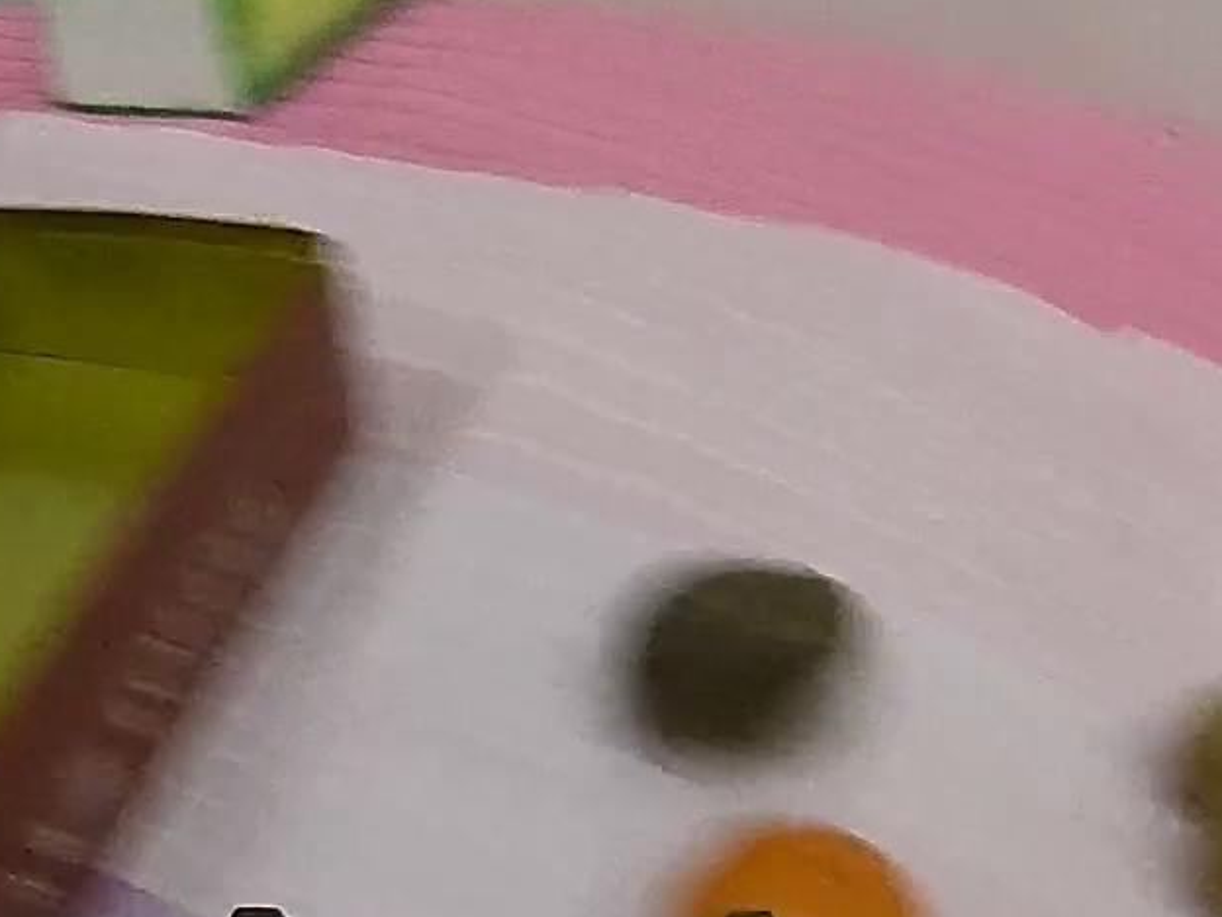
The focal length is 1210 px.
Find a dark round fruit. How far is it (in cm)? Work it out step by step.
Position in the image: (731, 659)
Edges: (621, 655), (848, 665)
Size in pixels = √((848 - 621)² + (665 - 655)²) = 227 px
Actual size ≈ 3.8 cm
Depth = focal length · actual size / size in pixels = 1210 · 3.8 / 227 = 20.3 cm
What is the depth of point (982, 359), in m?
0.28
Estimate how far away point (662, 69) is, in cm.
40.6
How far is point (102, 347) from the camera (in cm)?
29.7
